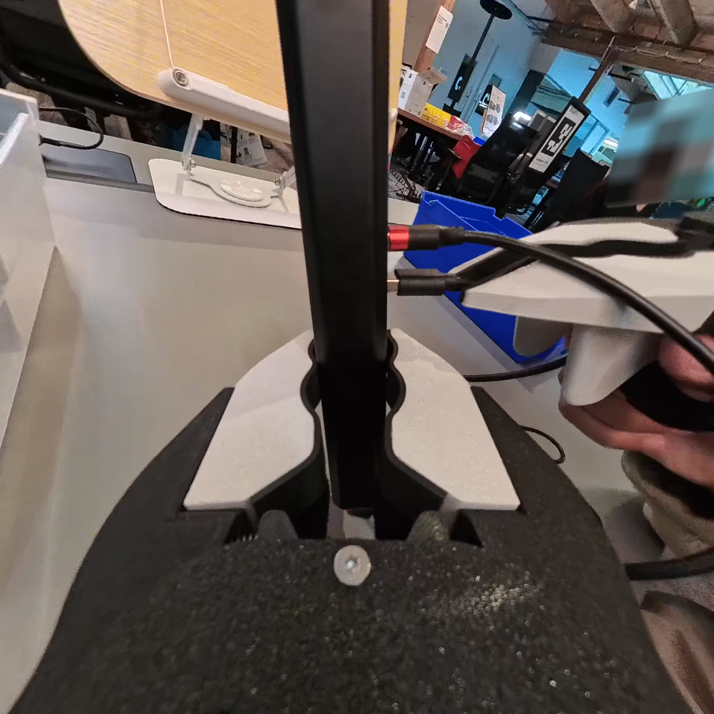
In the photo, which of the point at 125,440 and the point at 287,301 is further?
the point at 287,301

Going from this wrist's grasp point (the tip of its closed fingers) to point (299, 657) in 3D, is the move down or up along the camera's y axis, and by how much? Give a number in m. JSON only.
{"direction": "down", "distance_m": 0.050}

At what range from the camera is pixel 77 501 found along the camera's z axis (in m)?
0.147

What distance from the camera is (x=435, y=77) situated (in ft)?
7.374

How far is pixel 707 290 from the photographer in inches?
3.18

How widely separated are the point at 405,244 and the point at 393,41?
1.518 feet

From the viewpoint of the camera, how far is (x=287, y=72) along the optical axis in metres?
0.064

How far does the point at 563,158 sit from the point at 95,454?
409.7 cm

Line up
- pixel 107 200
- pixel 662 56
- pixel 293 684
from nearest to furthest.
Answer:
pixel 293 684
pixel 107 200
pixel 662 56

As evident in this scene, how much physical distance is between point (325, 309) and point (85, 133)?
58.9 centimetres

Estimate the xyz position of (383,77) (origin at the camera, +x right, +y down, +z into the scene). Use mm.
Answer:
(6, -61, 65)

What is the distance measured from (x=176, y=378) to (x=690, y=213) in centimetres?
30.0

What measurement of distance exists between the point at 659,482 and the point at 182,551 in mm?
267

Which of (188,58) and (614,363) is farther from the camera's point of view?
(188,58)

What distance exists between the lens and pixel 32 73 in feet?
3.740

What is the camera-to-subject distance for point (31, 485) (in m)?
0.145

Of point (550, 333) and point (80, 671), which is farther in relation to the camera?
point (550, 333)

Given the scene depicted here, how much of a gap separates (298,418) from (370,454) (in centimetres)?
4.5

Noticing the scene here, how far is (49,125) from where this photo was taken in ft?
1.318

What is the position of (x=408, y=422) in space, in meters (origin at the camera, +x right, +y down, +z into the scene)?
(0.014, 0.018, 0.081)

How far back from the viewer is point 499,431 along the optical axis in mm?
78

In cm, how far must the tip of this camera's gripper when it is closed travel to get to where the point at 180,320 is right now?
18.1

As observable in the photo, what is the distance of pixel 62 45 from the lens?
107.3 centimetres

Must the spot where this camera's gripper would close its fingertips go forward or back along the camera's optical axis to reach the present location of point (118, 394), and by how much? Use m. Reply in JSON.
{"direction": "forward", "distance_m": 0.046}

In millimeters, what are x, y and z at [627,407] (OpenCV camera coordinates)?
(129, 24, 143)

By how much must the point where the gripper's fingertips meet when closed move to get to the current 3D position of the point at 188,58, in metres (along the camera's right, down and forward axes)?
(-0.154, -0.267, 0.135)

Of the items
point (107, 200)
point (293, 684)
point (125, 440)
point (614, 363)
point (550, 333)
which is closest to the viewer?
point (293, 684)
